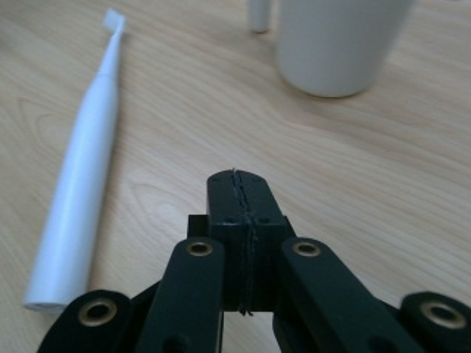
Input: what depth is the toothbrush at (81, 189) at
No need to be exact. Use a full sentence.
Output: From the lens, the toothbrush at (81, 189) is about 0.17 m away.
Input: teleop here, will the toothbrush at (81, 189) fit between the pads at 0.04 m open?
Output: yes
